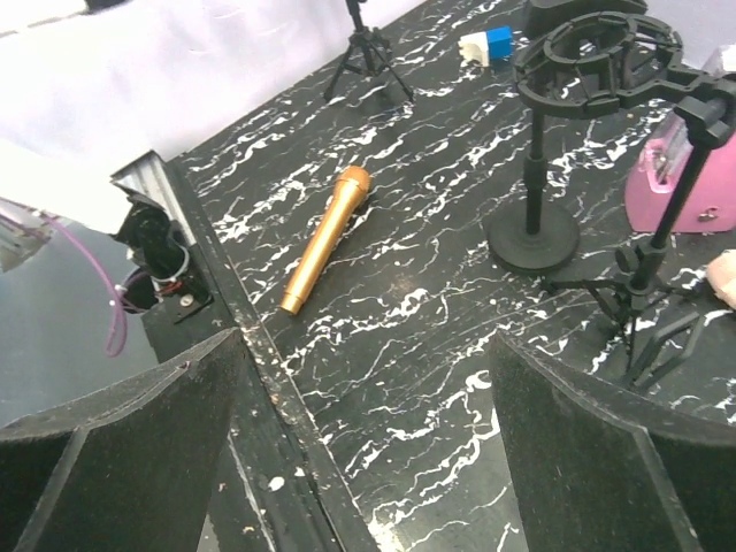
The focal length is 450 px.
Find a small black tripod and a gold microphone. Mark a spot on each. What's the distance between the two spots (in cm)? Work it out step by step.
Small black tripod: pixel (366, 39), depth ≈ 72.6 cm
Gold microphone: pixel (353, 183), depth ≈ 64.0 cm
Gap across the image ≈ 25.4 cm
Depth gap = 72.6 - 64.0 = 8.6 cm
Total distance = √(gap across the image² + depth gap²) = √(25.4² + 8.6²) = 26.8 cm
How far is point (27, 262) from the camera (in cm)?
82.2
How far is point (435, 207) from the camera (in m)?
0.632
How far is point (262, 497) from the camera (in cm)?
50.3
